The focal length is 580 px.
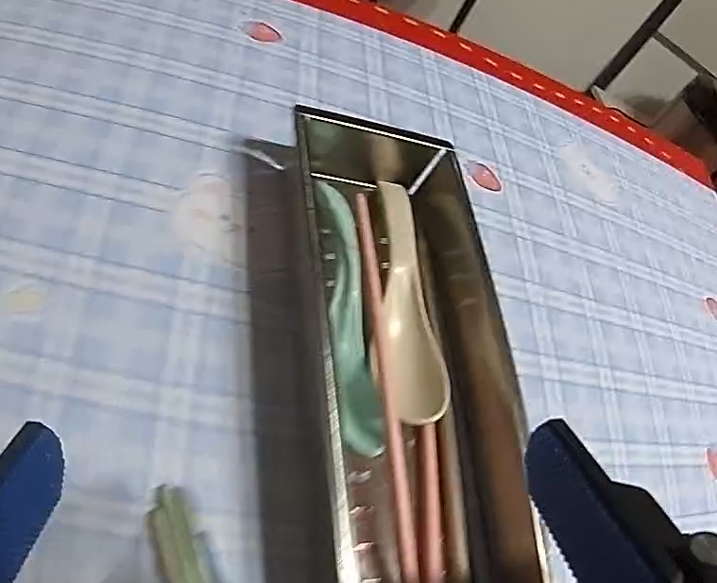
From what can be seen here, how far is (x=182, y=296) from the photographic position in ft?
0.81

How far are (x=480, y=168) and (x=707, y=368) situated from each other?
0.810 feet

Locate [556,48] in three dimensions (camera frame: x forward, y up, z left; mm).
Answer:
(1307, 596, -509)

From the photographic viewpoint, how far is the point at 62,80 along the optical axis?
0.28 meters

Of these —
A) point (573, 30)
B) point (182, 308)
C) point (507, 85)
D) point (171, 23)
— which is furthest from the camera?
point (573, 30)

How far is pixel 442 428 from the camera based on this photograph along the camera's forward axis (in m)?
0.27

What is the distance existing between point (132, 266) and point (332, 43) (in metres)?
0.24

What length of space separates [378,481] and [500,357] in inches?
3.04

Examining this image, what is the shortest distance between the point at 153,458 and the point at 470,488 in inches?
5.58

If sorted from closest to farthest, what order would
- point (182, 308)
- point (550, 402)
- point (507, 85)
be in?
point (182, 308) → point (550, 402) → point (507, 85)

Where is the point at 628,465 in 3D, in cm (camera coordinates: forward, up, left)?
(31.5, -10.5, -16.5)

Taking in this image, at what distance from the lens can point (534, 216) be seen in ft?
1.29

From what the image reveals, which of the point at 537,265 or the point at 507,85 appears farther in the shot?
the point at 507,85

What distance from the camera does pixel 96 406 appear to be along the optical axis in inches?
8.09

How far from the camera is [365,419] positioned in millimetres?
235

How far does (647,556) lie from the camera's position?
7.0 cm

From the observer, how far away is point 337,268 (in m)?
0.27

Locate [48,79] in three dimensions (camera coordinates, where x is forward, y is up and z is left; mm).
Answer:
(270, 116, 168)

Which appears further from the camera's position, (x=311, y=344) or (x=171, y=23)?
(x=171, y=23)

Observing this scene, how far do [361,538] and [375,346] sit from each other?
0.274 feet

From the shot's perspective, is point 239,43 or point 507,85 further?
point 507,85

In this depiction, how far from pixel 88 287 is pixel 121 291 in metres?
0.01

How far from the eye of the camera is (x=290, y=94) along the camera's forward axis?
34.6 centimetres
